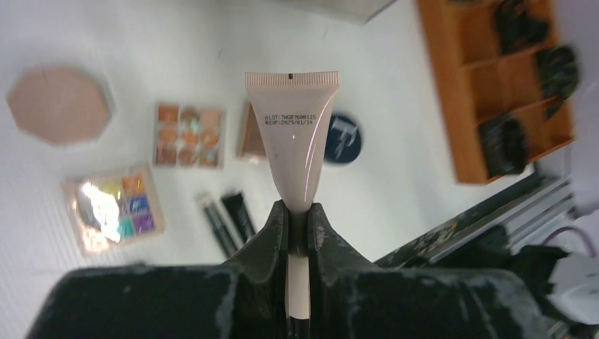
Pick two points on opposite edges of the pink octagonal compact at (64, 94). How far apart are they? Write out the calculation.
Actual span ≈ 6.7 cm
Edge pixels: (42, 140), (78, 68)
Apparent span = √((78 - 42)² + (140 - 68)²) = 80 px
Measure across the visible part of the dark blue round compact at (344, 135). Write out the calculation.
Actual span ≈ 6.0 cm
Edge pixels: (340, 164), (348, 116)
Apparent span = √((348 - 340)² + (164 - 116)²) = 49 px
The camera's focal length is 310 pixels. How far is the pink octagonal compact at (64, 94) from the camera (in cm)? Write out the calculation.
Distance from the camera = focal length · actual span / apparent span = 310 · 6.7 / 80 = 26.0 cm
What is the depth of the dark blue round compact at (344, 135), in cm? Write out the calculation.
Distance from the camera = focal length · actual span / apparent span = 310 · 6.0 / 49 = 38.0 cm
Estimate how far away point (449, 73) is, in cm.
43.8
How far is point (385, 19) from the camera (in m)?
0.430
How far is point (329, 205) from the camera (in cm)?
39.1
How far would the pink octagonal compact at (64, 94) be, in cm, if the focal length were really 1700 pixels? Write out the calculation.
Distance from the camera = focal length · actual span / apparent span = 1700 · 6.7 / 80 = 142.4 cm
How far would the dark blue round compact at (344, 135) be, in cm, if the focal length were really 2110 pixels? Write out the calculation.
Distance from the camera = focal length · actual span / apparent span = 2110 · 6.0 / 49 = 258.4 cm
